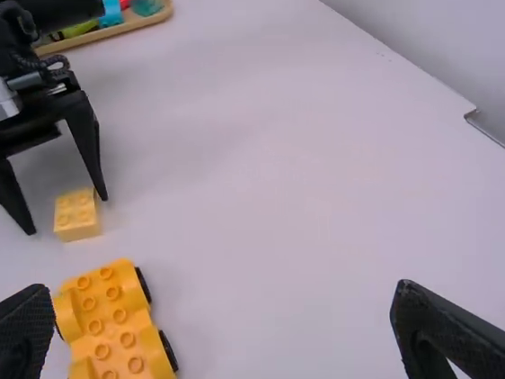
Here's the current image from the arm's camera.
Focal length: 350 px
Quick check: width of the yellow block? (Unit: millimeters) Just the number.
33
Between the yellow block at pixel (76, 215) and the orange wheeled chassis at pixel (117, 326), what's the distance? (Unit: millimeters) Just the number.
94
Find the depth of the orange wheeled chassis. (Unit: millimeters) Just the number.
225
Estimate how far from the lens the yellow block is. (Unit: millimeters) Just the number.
274
